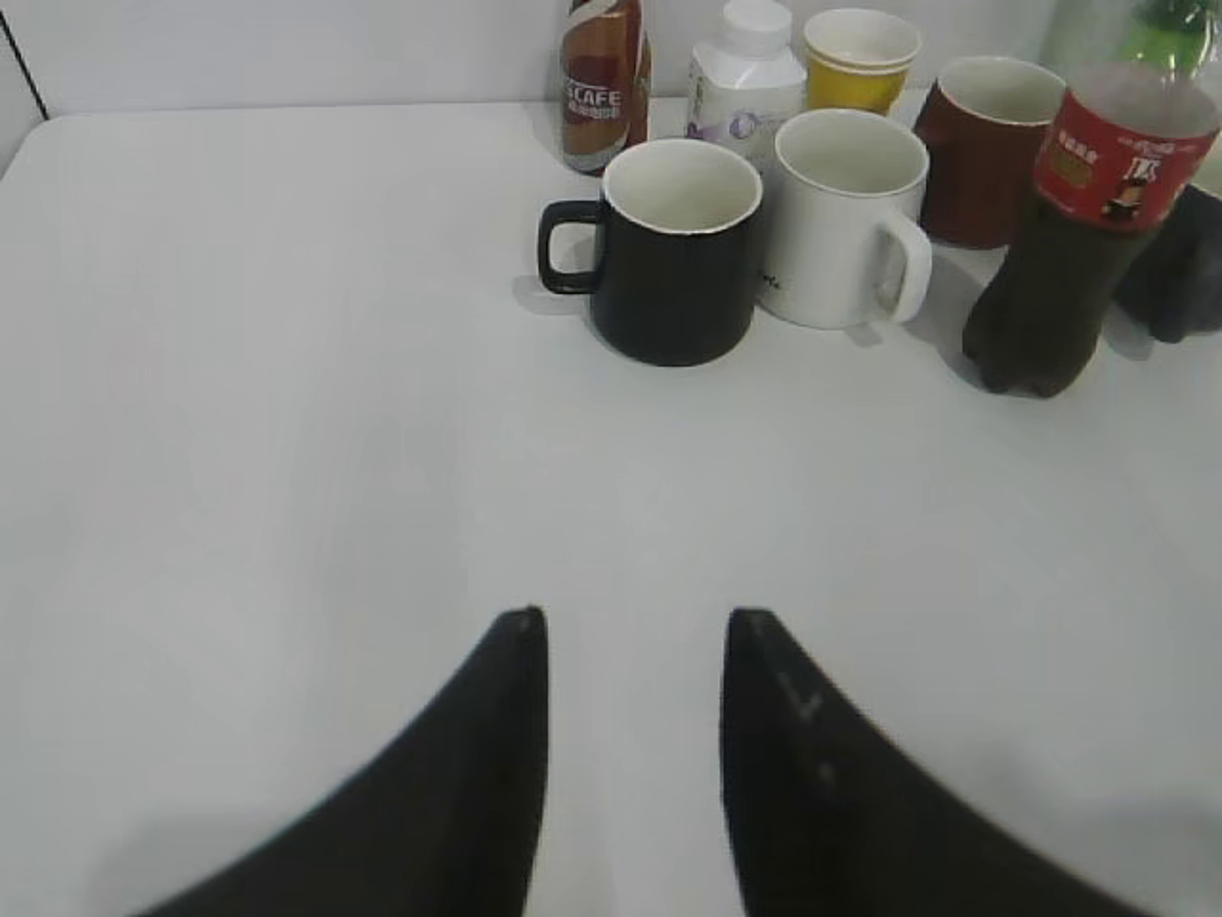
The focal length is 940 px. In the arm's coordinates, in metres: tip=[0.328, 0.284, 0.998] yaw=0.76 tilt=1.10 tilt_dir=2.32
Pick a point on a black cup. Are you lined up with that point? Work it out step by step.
Black cup: pixel (673, 281)
Spot straight below the gripper: below the image
Error right in the image ≈ 0.031 m
Error up in the image ≈ 0.302 m
Image right, in the arm's axes = (cos(yaw), sin(yaw)) = (cos(0.76), sin(0.76)) = (0.725, 0.689)
Image up, in the arm's axes = (-sin(yaw), cos(yaw)) = (-0.689, 0.725)
Move = error right × image right + error up × image up = 0.031 × (0.725, 0.689) + 0.302 × (-0.689, 0.725) = (-0.186, 0.240) m
Target = tip + move = (0.328, 0.284) + (-0.186, 0.240) = (0.142, 0.524) m
Distance to move = √((-0.186)² + 0.240²) = 0.304 m
Lined up (within 0.02 m)? 0.304 ≥ 0.02, so no
